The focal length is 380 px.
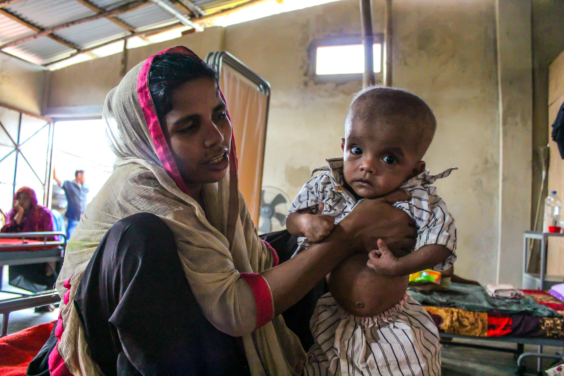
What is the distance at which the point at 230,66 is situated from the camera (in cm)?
298

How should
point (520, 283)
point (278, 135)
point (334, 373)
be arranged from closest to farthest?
point (334, 373) < point (520, 283) < point (278, 135)

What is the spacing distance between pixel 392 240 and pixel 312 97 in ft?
17.7

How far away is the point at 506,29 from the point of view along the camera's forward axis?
17.7 feet

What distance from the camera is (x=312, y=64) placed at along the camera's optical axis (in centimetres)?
626

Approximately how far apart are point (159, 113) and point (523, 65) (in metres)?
5.81

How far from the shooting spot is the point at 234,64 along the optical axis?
300 cm

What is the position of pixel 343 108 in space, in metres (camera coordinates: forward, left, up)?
(6.06, -0.97, 1.24)

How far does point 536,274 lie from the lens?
4.36m

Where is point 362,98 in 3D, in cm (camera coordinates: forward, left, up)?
(115, -24, 27)

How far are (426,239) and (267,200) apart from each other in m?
5.20

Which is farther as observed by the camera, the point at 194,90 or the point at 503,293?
the point at 503,293

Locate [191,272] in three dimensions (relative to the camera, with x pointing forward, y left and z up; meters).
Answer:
(0.88, 0.21, -0.19)

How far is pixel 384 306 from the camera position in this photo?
3.52ft

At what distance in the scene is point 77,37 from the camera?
25.0ft

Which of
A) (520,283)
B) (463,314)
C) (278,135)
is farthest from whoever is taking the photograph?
(278,135)

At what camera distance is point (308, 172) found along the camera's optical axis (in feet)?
20.1

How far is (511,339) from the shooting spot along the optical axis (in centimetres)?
252

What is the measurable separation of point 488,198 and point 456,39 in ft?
7.80

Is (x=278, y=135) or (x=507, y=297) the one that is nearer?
(x=507, y=297)

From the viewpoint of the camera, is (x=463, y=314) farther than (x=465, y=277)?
No

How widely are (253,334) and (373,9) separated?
617 cm

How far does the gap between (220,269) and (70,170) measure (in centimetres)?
1134
